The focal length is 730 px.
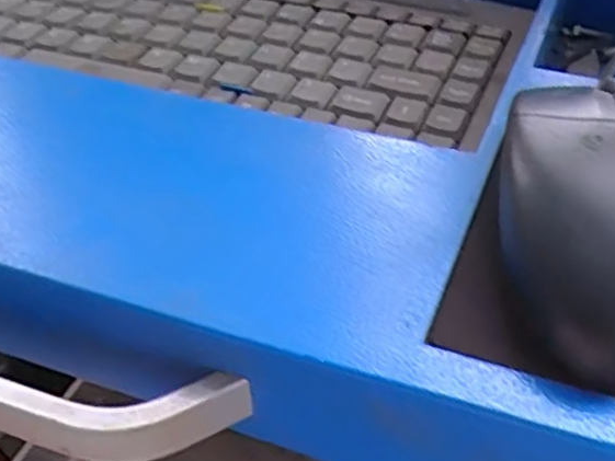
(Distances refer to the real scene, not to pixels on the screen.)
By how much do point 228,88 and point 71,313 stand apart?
0.134 meters

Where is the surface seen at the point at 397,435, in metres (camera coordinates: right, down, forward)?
(0.024, 0.054, 0.189)

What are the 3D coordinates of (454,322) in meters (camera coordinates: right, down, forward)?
(0.038, 0.024, 0.186)

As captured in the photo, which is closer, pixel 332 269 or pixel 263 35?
pixel 332 269

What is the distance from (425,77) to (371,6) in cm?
6.5

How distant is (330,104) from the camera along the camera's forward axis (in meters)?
0.300

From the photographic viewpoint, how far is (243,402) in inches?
7.78

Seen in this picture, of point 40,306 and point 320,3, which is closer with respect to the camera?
point 40,306

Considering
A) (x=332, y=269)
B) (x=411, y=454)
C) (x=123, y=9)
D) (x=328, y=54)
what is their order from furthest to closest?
(x=123, y=9) > (x=328, y=54) > (x=332, y=269) > (x=411, y=454)

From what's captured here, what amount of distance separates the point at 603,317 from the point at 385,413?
5.9cm

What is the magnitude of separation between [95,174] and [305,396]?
109 mm

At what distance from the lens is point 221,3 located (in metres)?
0.360

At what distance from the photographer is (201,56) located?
12.98 inches

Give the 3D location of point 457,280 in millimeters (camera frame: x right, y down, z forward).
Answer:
(41, 14, 196)

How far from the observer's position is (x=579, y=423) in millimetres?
160

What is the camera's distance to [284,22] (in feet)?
1.138

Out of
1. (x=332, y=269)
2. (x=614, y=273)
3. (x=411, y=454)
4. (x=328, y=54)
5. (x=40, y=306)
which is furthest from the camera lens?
(x=328, y=54)

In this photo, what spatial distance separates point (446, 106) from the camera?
294mm

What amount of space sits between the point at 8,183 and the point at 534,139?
15.9 centimetres

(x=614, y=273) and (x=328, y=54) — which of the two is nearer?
(x=614, y=273)

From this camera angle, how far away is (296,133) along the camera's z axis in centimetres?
28.5

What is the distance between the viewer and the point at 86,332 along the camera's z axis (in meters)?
0.215
